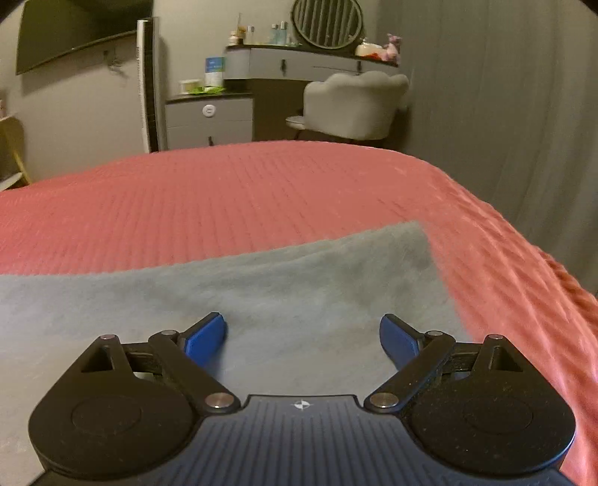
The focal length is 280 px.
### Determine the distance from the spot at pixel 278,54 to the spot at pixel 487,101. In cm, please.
93.6 cm

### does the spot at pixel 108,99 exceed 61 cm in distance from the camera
yes

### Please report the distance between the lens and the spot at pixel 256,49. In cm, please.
100.4 cm

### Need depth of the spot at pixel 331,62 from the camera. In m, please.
1.133 m

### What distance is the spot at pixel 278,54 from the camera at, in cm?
104.6 cm

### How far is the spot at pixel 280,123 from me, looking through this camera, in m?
1.306 m

